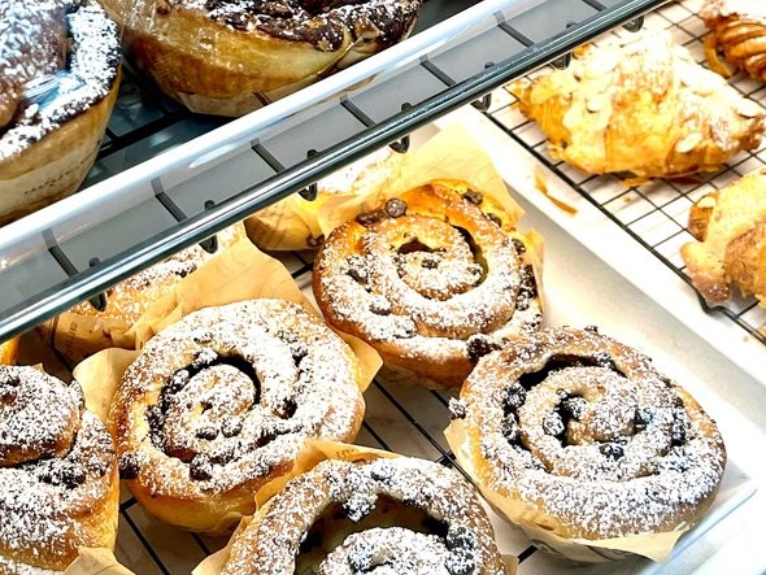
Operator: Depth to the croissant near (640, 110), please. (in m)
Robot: approximately 0.866 metres
